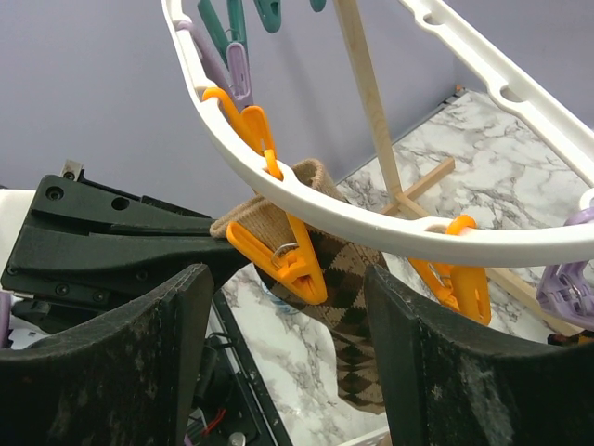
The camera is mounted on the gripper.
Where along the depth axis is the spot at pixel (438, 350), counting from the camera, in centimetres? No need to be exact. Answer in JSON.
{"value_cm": 7}

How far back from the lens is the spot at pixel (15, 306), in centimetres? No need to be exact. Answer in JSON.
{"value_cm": 32}

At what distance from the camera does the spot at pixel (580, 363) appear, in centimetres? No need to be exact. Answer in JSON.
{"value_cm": 4}

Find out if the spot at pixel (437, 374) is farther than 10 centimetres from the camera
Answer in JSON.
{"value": false}

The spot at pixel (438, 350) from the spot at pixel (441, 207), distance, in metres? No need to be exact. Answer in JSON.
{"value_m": 0.63}

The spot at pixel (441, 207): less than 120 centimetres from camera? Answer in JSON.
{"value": true}

